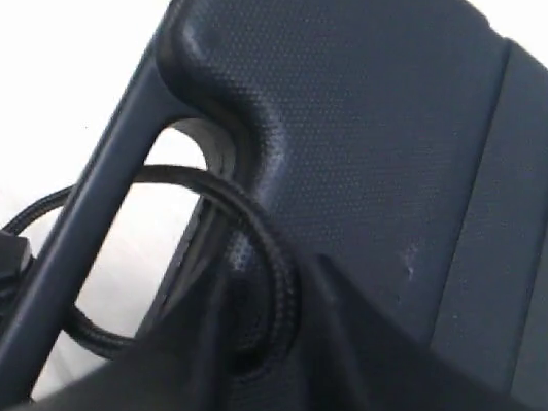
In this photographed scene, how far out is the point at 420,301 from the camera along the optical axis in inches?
5.47

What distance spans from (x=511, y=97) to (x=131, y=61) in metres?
0.274

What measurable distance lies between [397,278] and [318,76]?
0.182 ft

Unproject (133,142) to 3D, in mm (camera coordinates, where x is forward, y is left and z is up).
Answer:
(109, 31, 14)

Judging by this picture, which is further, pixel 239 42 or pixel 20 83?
pixel 20 83

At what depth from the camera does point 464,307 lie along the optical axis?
147 mm

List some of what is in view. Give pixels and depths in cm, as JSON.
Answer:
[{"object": "handle cutout", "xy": [176, 149], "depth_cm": 32.6}]

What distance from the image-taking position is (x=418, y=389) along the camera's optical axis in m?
0.066

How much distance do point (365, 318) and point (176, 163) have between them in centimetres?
25.2

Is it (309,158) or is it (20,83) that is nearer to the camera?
(309,158)

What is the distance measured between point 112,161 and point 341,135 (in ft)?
0.184

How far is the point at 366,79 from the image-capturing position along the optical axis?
0.434ft

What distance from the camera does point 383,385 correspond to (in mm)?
66

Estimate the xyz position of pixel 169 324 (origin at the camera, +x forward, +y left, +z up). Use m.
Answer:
(0.084, 0.017, -0.019)

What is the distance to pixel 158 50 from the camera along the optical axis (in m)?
0.113

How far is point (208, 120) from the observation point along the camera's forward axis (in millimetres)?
121

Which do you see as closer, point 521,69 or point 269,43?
point 269,43

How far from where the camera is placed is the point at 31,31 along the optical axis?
38.0 centimetres
